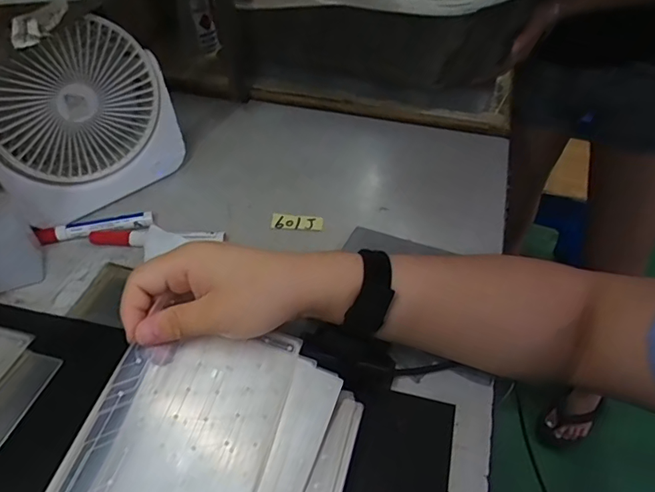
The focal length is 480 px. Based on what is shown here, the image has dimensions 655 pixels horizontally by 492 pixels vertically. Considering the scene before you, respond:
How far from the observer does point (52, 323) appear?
435 mm

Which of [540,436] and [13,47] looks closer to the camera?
[13,47]

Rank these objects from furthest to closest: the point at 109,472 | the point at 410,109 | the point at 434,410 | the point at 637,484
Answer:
the point at 637,484 → the point at 410,109 → the point at 434,410 → the point at 109,472

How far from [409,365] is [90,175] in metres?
0.39

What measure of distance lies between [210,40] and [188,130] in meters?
0.28

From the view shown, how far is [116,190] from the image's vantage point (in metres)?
0.55

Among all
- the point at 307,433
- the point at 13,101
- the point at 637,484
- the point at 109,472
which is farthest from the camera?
the point at 637,484

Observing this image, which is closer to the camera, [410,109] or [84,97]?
[84,97]

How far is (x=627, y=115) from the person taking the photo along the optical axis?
2.463 feet

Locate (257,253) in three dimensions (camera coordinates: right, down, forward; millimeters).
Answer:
(-49, 5, 337)

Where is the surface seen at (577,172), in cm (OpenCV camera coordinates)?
(64.9, -19.2, 124.3)

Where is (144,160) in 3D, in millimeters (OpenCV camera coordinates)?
(-213, -99, 554)

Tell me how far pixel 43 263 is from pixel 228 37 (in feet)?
1.38

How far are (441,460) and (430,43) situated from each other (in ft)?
1.72

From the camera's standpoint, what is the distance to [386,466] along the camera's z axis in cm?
34.4

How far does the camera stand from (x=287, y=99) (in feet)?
2.45

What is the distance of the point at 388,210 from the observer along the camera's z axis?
542mm

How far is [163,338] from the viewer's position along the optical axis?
0.32m

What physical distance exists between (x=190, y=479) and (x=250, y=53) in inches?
24.39

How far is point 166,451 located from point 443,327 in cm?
20.8

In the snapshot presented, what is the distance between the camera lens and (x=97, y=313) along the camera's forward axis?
44.4cm

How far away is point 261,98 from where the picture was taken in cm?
74.8
